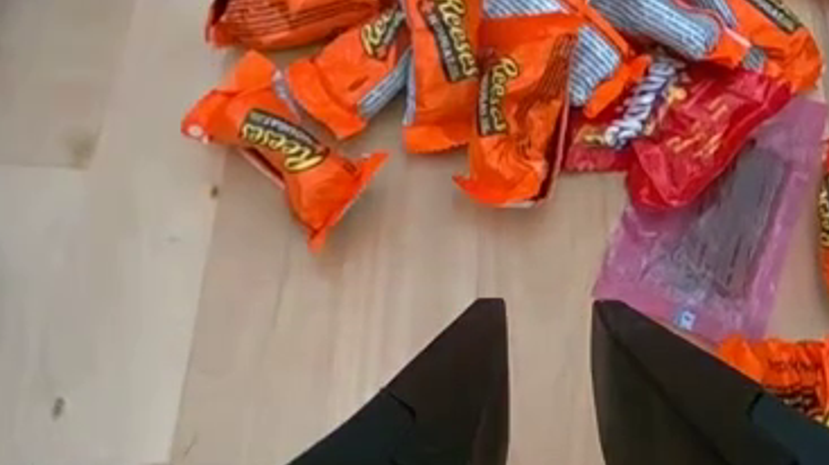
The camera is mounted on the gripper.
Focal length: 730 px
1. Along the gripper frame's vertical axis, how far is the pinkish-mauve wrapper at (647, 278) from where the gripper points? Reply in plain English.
The gripper's vertical error to the pinkish-mauve wrapper at (647, 278), expressed in its own frame, is 58 mm down.
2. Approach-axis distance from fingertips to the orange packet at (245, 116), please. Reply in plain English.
Depth-wise, along the approach, the orange packet at (245, 116) lies in front of the fingers by 149 mm.
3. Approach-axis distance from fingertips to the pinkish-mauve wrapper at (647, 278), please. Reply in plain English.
Depth-wise, along the approach, the pinkish-mauve wrapper at (647, 278) lies in front of the fingers by 141 mm.
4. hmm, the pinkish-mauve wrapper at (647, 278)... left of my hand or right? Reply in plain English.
In the photo, the pinkish-mauve wrapper at (647, 278) is found to the right of the gripper.
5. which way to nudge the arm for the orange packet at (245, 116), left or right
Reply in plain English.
With respect to the fingers, the orange packet at (245, 116) is located on the left.
